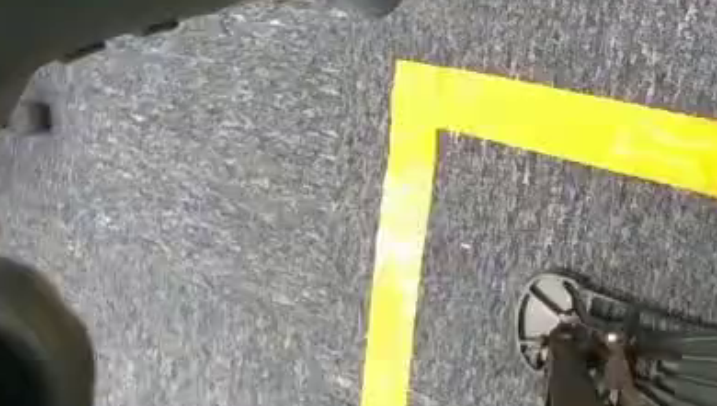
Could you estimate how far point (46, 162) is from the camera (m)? 1.261
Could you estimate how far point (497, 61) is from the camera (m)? 0.700
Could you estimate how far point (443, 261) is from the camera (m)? 0.780
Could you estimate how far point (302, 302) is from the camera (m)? 0.932
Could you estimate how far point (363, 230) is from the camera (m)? 0.847
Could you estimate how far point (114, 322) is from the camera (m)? 1.213
